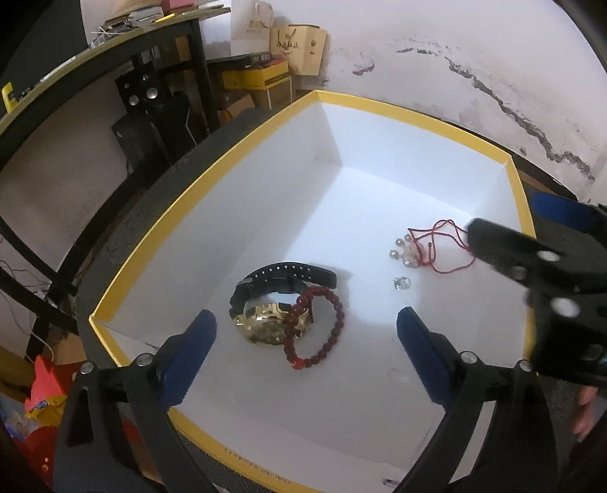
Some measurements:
Tell me the distance between the camera and the yellow-rimmed box near (213, 182). Use centimeters. No need to be exact.
16 centimeters.

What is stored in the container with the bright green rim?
The rim is yellow, not green; it holds jewellery and a watch.

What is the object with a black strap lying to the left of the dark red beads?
A wristwatch

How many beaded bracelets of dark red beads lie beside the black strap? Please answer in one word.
One

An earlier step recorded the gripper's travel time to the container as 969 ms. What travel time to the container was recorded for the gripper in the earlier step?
The recorded travel time was 969 ms.

